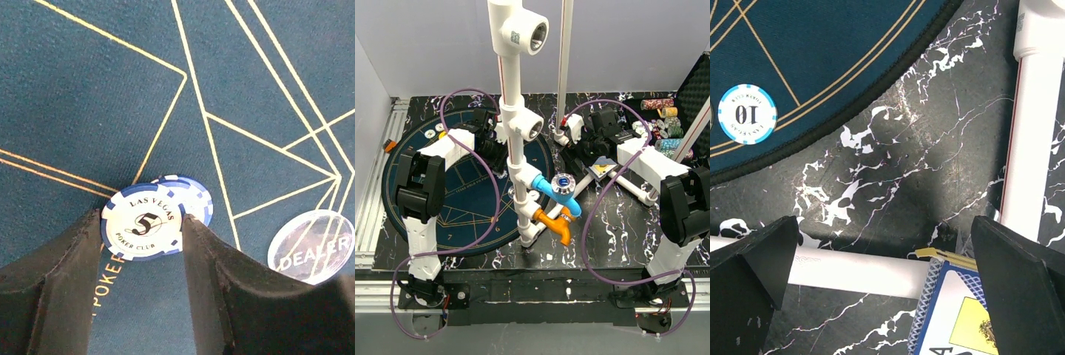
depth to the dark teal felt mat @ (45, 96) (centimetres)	12.1
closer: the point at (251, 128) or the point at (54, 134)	point at (54, 134)
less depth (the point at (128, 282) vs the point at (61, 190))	point at (61, 190)
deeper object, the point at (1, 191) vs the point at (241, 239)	point at (241, 239)
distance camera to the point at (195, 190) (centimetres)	15.0
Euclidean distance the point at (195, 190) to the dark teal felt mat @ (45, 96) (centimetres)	7.6
